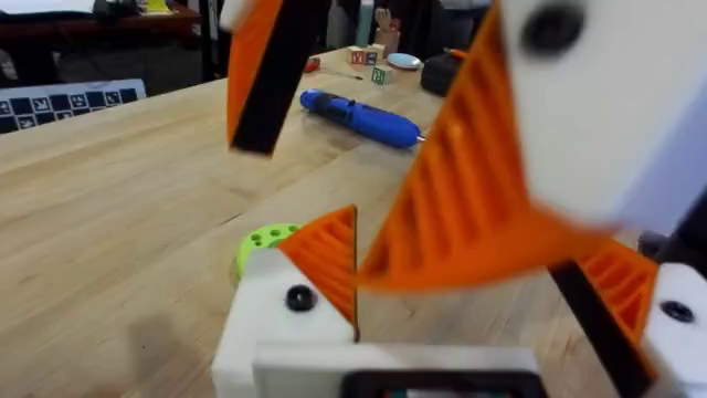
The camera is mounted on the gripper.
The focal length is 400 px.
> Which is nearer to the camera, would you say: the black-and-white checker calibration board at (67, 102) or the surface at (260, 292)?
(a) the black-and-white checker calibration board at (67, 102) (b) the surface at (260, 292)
b
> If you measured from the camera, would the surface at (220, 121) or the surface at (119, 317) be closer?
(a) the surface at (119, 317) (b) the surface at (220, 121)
a
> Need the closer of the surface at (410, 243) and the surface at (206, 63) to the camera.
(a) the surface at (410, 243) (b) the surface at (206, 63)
a
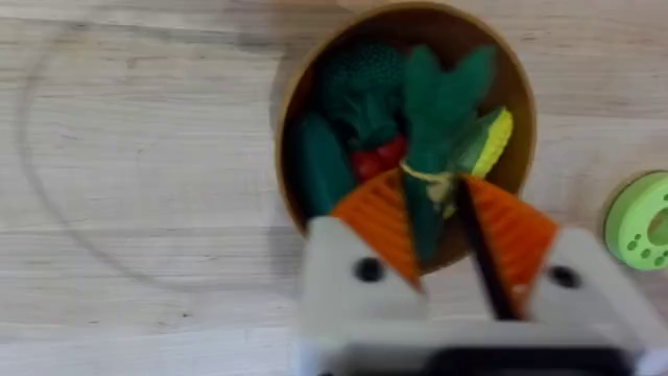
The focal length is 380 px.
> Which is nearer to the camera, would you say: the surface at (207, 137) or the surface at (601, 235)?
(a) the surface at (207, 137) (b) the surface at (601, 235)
a
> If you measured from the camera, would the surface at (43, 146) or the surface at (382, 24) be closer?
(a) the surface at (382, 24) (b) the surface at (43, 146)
a
